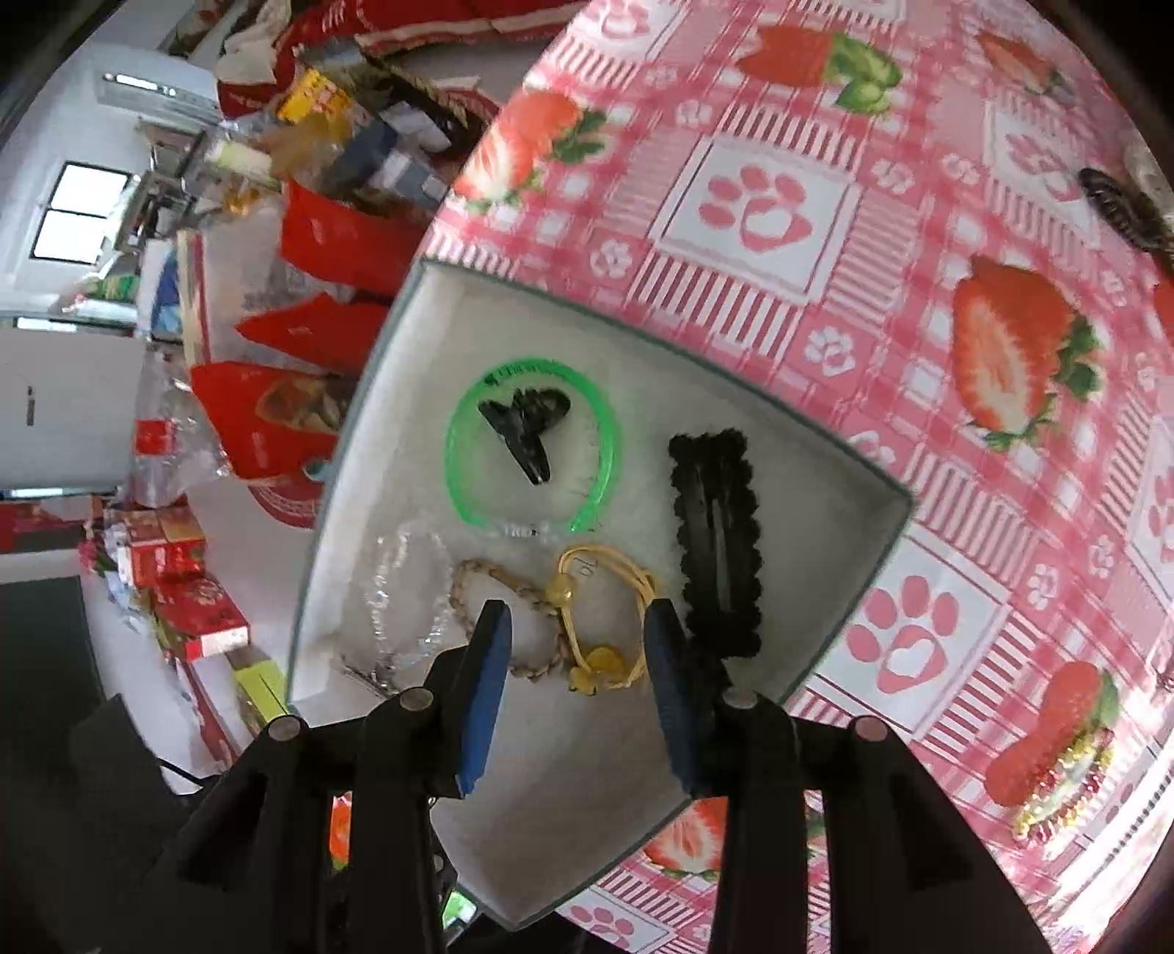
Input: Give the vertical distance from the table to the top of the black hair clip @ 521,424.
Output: 0.8 in
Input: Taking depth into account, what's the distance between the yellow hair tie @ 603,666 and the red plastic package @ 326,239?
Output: 16.4 in
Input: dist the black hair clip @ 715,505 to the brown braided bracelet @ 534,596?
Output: 3.2 in
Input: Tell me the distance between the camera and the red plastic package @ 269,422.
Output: 14.8 in
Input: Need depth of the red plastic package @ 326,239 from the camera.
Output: 12.5 in
